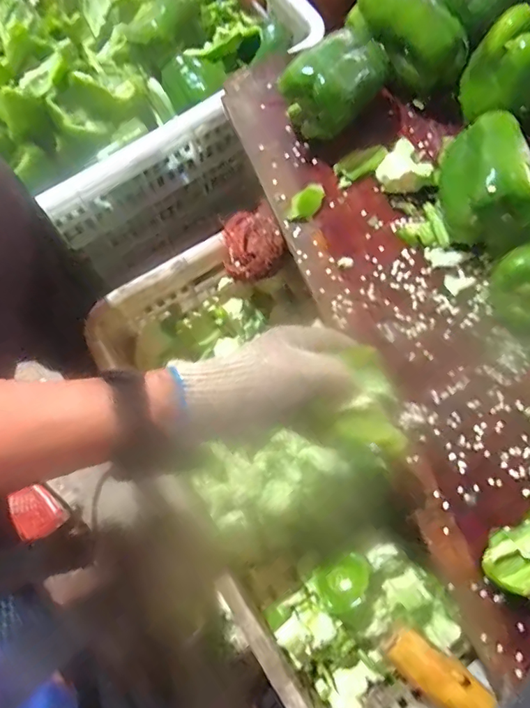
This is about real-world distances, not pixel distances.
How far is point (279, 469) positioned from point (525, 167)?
356 millimetres

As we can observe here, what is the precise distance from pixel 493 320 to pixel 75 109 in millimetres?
569

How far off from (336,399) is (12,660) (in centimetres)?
26.5

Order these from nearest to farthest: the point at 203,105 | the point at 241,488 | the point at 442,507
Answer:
the point at 442,507
the point at 241,488
the point at 203,105

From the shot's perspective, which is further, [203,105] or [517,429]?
[203,105]

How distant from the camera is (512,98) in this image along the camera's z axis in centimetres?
43.4

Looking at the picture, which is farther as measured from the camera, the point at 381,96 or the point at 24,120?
the point at 24,120

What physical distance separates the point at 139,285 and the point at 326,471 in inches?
11.30

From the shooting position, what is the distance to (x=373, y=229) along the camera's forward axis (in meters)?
0.462

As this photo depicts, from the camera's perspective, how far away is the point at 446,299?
1.456 ft

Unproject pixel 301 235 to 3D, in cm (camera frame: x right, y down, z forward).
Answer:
(3.5, -11.2, 46.0)

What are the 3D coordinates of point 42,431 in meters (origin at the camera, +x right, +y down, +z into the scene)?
(-0.141, 0.049, 0.308)

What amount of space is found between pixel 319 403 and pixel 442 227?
0.722ft

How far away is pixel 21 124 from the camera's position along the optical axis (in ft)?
1.959

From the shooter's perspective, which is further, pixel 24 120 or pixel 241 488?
pixel 24 120

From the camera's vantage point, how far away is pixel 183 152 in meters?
0.644

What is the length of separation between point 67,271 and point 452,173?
0.535m

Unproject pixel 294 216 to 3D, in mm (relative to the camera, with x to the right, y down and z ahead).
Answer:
(28, -131, 461)

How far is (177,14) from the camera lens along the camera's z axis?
2.014 feet

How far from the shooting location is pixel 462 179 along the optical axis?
42.7 centimetres

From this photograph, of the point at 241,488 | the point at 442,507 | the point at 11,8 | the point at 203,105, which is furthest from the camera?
the point at 11,8

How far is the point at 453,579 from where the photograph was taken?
38.5cm

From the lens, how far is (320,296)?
446mm
